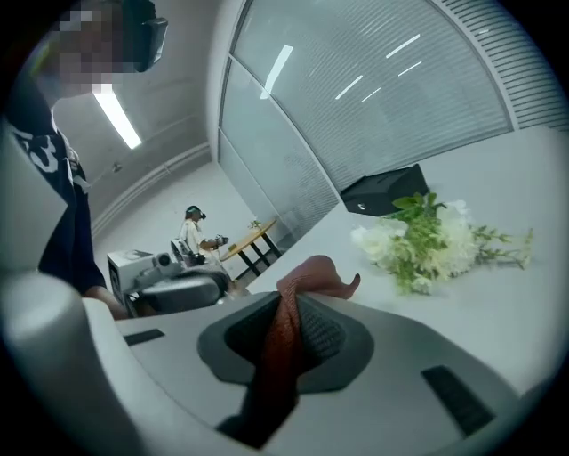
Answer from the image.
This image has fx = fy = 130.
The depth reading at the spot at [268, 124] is 1037 mm.
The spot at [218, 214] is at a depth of 2629 mm.
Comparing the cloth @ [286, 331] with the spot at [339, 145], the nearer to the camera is the cloth @ [286, 331].
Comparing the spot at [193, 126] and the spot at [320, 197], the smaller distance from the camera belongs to the spot at [320, 197].
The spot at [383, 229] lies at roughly 142 mm from the camera.
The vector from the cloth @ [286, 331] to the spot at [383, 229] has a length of 149 mm.
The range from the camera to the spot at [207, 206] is 2566 mm.
